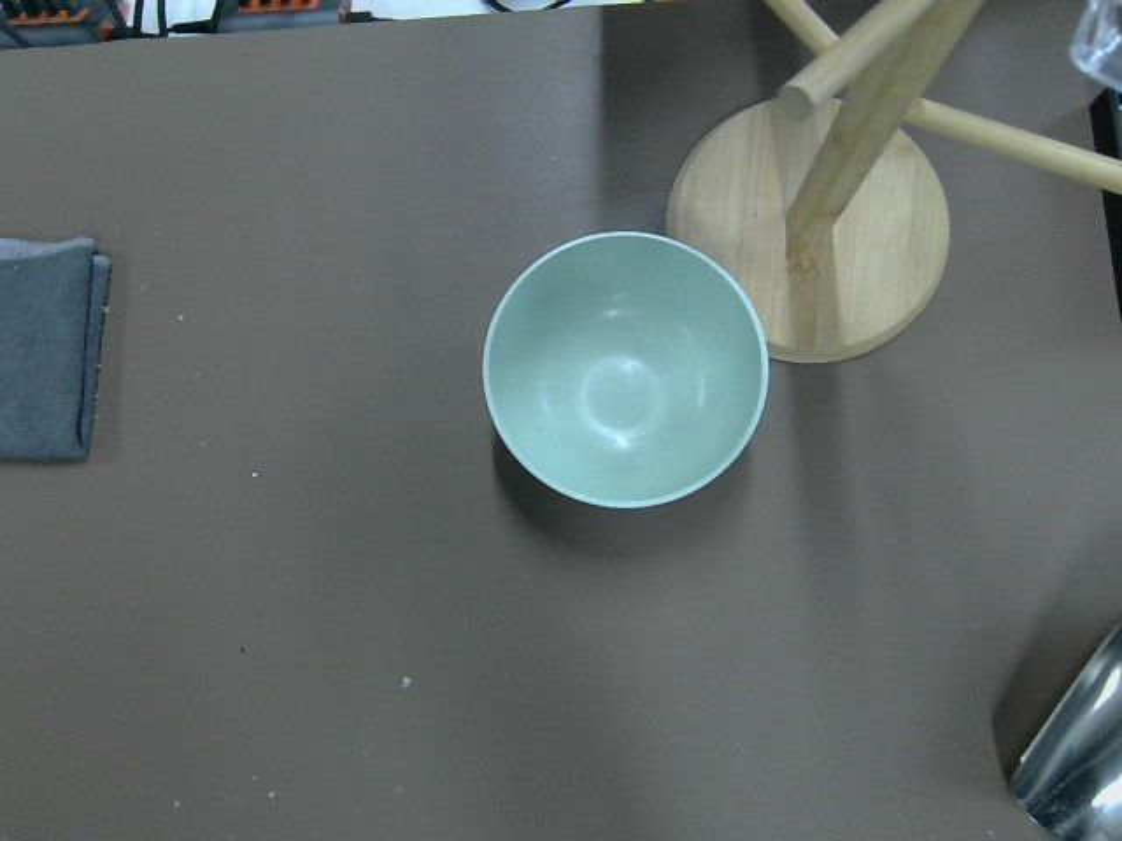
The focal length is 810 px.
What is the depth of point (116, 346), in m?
0.460
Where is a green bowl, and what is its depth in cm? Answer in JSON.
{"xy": [624, 351], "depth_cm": 42.9}
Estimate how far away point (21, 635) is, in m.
0.434
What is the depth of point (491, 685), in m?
0.415
